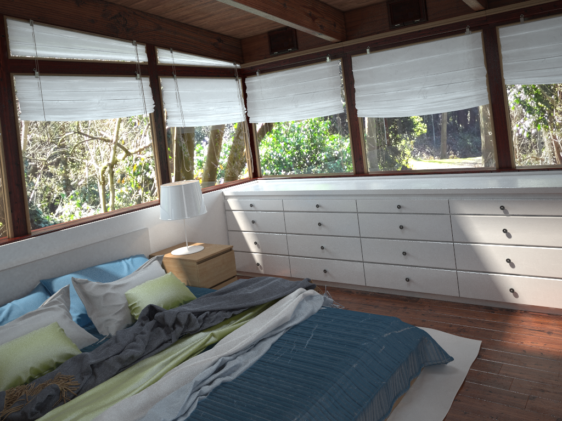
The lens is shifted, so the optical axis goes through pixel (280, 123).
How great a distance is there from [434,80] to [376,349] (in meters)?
2.50

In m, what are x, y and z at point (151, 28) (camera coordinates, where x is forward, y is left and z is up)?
(4.65, 1.25, 0.93)

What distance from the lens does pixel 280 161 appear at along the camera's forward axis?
5.41 meters

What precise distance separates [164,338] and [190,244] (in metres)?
1.76

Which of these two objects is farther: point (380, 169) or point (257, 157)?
point (257, 157)

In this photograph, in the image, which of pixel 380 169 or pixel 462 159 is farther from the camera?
pixel 380 169

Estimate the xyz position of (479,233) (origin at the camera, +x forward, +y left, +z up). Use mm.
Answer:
(3486, -1448, -802)

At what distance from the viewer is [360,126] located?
15.7 feet

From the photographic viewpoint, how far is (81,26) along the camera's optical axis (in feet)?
13.3

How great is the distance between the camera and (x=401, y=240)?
12.6ft

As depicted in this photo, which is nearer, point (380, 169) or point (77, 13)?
point (77, 13)

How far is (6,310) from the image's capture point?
2965 millimetres

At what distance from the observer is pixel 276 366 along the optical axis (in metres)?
2.39

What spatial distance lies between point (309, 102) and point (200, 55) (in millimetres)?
1259

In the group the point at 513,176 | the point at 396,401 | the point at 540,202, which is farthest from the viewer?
the point at 513,176

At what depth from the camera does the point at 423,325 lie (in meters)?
3.33

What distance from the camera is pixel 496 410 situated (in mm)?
2323

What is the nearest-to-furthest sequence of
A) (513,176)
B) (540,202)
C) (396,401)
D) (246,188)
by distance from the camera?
(396,401) < (540,202) < (513,176) < (246,188)

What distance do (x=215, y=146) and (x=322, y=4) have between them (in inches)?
73.4

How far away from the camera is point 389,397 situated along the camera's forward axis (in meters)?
2.32

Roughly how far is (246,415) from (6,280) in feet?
6.80

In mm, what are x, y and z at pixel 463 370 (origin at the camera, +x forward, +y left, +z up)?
(2705, -1031, -1394)

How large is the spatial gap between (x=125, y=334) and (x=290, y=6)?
9.10ft
